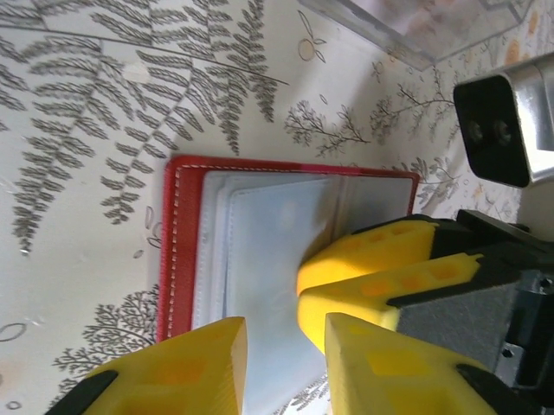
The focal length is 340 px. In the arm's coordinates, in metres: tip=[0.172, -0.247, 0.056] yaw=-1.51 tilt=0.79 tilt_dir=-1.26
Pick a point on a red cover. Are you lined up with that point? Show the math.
Red cover: at (185, 170)
Going straight down, the gripper lands at: (213, 286)
Gap right in the picture ~ -0.005 m
Gap up in the picture ~ 0.042 m
Picture right, in the arm's axes = (cos(yaw), sin(yaw)) = (cos(-1.51), sin(-1.51)) = (0.061, -0.998)
Picture up, in the arm's axes = (-sin(yaw), cos(yaw)) = (0.998, 0.061)
Move = gap right * picture right + gap up * picture up = -0.005 * (0.061, -0.998) + 0.042 * (0.998, 0.061) = (0.042, 0.008) m
Target = tip + move = (0.172, -0.247) + (0.042, 0.008) = (0.214, -0.239) m
Length of the move = sqrt(0.042**2 + 0.008**2) = 0.043 m
Lined up (within 0.02 m)? 0.043 >= 0.02, so no
